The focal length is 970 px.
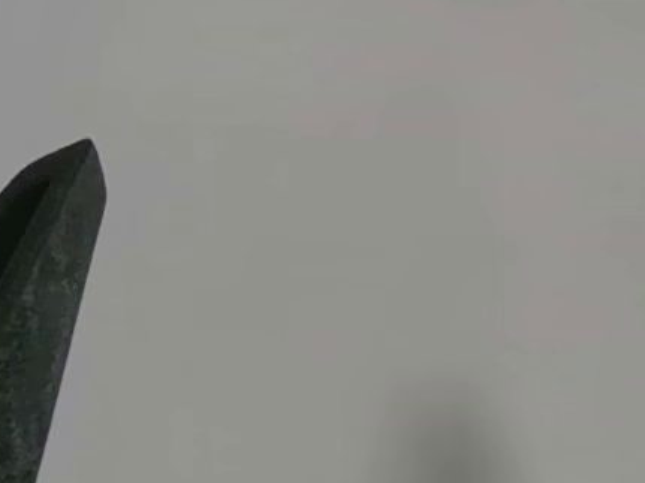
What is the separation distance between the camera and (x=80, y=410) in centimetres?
20.8

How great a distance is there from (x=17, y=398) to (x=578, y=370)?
0.144 m

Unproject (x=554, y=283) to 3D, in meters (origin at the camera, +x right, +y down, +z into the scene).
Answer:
(0.055, 0.010, 0.227)

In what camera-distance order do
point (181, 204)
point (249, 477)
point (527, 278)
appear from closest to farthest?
point (249, 477) < point (527, 278) < point (181, 204)

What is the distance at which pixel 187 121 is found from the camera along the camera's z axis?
27.2cm

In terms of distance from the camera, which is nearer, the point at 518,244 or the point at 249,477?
the point at 249,477

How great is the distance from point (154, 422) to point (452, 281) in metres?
0.075

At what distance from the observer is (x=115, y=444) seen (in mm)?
202

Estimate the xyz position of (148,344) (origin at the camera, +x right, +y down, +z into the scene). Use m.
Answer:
(-0.038, 0.023, 0.219)

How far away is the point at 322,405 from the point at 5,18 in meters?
0.178

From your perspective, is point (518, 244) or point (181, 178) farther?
point (181, 178)

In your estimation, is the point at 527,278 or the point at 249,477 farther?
the point at 527,278

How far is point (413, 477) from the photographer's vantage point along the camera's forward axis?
0.637 ft

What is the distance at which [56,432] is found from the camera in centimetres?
20.4

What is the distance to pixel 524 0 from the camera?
30.8 cm

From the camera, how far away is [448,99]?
27.4cm

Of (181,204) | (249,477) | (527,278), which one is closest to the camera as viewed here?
(249,477)

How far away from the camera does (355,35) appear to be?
298 millimetres

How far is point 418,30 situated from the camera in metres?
0.298

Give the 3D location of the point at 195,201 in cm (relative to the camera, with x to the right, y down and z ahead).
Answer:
(-3.2, -1.1, 25.0)

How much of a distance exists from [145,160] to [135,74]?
0.039 m
